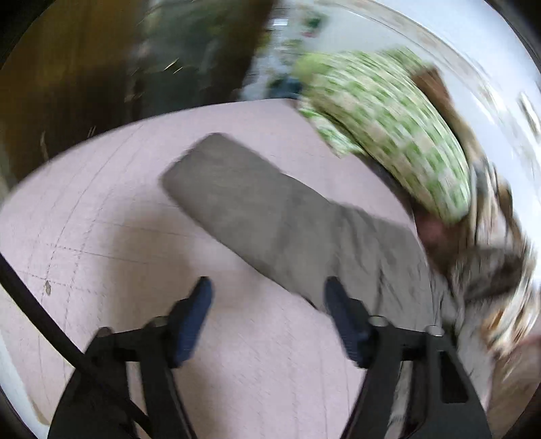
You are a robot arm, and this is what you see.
Prompt: Please report the distance between the lens and the spot at (333, 283).
A: 10 cm
B: 5 cm
C: 20 cm
Response: A: 10 cm

Prompt: Of the two, the spot at (171, 114) and the spot at (376, 249), which is closest to the camera?
A: the spot at (376, 249)
B: the spot at (171, 114)
Response: A: the spot at (376, 249)

Prompt: Compare the depth of the spot at (278, 113) and the spot at (421, 172); which is closer to the camera?
A: the spot at (421, 172)
B: the spot at (278, 113)
Response: A: the spot at (421, 172)

Prompt: Would you say the spot at (349, 201) lies more than 20 cm from where the camera is?
A: Yes
B: No
Response: A: Yes

